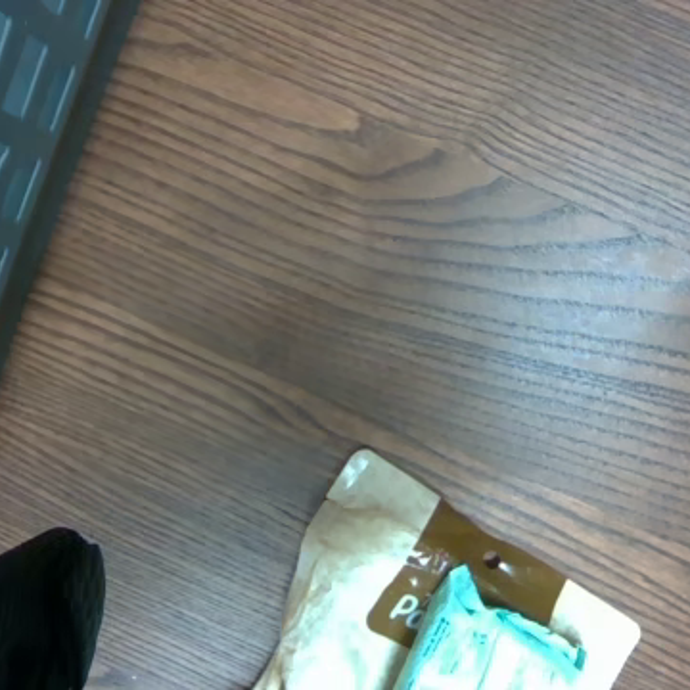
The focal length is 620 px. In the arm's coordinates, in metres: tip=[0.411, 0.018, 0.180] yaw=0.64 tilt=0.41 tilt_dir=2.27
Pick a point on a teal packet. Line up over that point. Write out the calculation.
Teal packet: pixel (485, 650)
Where the gripper would land: (403, 404)
Offset right in the image ~ 0.035 m
Offset up in the image ~ -0.094 m
Image right, in the arm's axes = (cos(yaw), sin(yaw)) = (cos(0.64), sin(0.64)) = (0.802, 0.597)
Image up, in the arm's axes = (-sin(yaw), cos(yaw)) = (-0.597, 0.802)
Move = offset right * image right + offset up * image up = 0.035 * (0.802, 0.597) + (-0.094) * (-0.597, 0.802) = (0.084, -0.054) m
Goal = tip + move = (0.411, 0.018) + (0.084, -0.054) = (0.495, -0.036) m
Distance to move = sqrt(0.084**2 + (-0.054)**2) = 0.100 m
Lined up before the move (within 0.02 m)? 0.100 >= 0.02, so no
